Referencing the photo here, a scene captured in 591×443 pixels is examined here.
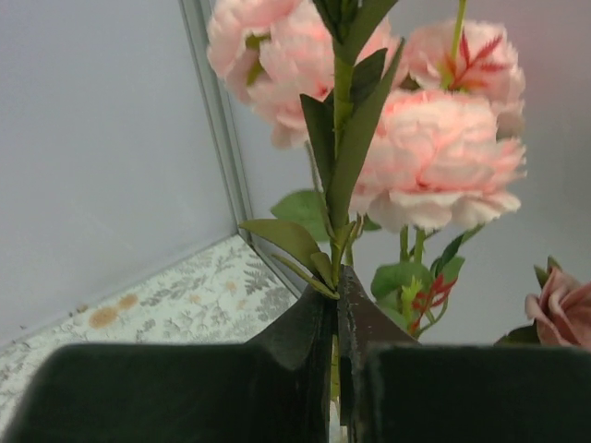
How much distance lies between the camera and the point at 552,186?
0.224 m

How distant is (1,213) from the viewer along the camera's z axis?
1.762ft

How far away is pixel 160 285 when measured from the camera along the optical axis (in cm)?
67.8

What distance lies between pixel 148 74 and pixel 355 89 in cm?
51.0

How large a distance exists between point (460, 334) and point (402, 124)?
0.293 metres

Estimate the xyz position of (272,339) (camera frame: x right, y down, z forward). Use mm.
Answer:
(-4, 24, 82)

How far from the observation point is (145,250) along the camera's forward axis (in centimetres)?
68.2

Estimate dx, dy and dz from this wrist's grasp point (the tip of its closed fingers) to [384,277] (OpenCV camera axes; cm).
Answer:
(2.6, 0.6, 3.2)

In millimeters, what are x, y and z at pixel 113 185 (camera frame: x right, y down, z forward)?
(-257, -50, 597)

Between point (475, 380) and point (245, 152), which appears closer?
point (475, 380)

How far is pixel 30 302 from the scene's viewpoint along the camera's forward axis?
617 mm

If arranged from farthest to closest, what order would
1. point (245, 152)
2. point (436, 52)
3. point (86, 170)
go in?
point (245, 152), point (86, 170), point (436, 52)

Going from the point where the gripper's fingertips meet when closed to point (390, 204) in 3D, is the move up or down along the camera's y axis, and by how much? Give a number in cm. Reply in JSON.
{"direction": "up", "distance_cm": 2.7}

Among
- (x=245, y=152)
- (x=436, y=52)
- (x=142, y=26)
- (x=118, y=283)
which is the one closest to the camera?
(x=436, y=52)

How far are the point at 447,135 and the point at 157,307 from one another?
0.593 m

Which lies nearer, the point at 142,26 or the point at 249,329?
the point at 142,26

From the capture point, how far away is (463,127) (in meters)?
0.140

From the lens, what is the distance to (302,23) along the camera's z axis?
0.168m

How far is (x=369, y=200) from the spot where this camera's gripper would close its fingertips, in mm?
34

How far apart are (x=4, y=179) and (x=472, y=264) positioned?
1.783 ft

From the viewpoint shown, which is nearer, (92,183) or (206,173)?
(92,183)

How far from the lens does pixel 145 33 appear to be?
52.1 centimetres

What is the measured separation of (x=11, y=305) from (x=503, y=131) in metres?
0.673

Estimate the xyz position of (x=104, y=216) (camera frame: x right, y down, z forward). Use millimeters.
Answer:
(-276, -7, 613)

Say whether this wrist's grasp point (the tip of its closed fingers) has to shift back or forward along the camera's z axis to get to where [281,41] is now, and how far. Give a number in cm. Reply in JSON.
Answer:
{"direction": "forward", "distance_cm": 2.1}

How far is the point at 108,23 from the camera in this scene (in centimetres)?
49.5

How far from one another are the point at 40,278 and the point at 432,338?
54.8cm
